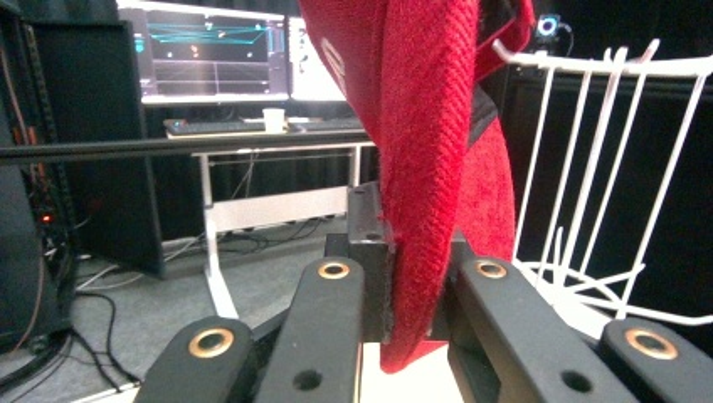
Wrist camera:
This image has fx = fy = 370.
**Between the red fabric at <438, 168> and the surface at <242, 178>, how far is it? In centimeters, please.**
194

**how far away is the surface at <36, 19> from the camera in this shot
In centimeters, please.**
138

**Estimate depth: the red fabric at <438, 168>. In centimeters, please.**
7

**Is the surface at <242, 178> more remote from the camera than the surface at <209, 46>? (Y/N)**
Y.

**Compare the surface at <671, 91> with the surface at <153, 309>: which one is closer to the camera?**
surface at <671, 91>

